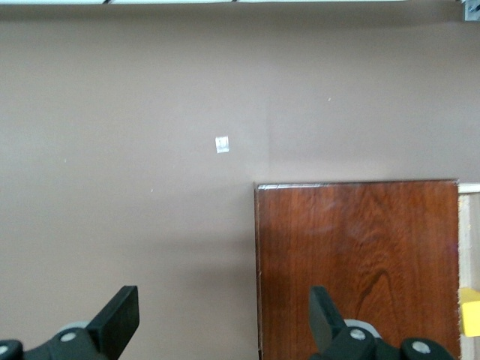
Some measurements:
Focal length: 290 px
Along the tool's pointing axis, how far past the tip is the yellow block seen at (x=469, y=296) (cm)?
Around 25.2 centimetres forward.

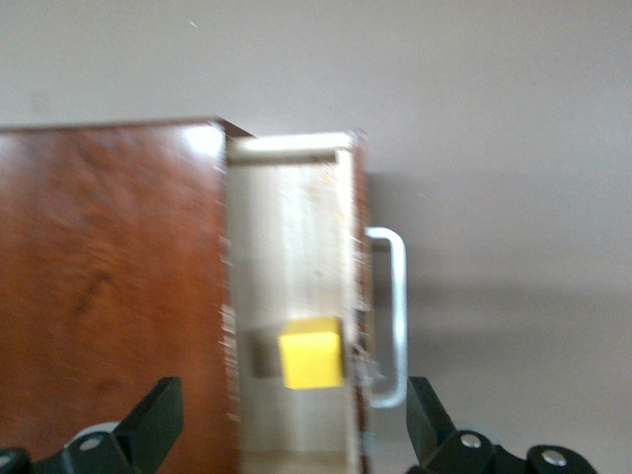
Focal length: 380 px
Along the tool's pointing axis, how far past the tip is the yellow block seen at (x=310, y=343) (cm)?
Around 16.0 centimetres forward.

